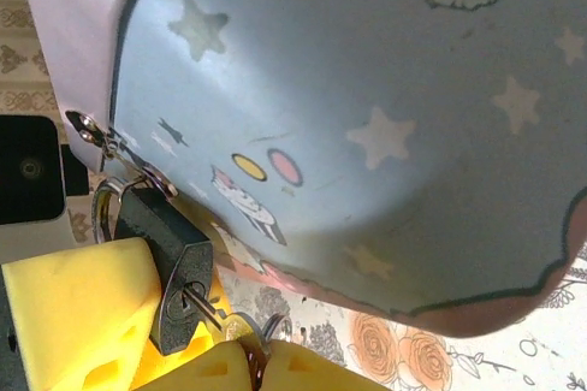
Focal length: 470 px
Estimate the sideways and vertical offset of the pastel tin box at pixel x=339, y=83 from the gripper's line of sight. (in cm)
1.0 right and 5.9 up
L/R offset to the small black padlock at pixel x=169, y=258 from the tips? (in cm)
1.8 left
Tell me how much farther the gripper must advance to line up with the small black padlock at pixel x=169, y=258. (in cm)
1.9
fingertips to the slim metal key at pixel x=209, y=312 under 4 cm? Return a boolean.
true
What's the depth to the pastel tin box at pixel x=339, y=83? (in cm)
5.9
